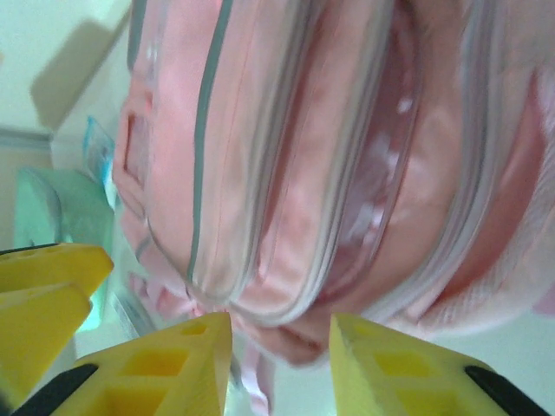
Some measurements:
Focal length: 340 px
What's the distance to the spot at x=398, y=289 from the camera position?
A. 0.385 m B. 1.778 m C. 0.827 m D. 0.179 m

D.

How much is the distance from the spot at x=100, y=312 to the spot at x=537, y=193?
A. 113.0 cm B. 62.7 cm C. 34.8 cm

B.

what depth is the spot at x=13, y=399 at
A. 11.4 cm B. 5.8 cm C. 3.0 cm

A.

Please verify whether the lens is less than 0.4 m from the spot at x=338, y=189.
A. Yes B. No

A.

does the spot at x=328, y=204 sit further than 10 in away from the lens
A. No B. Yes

A.

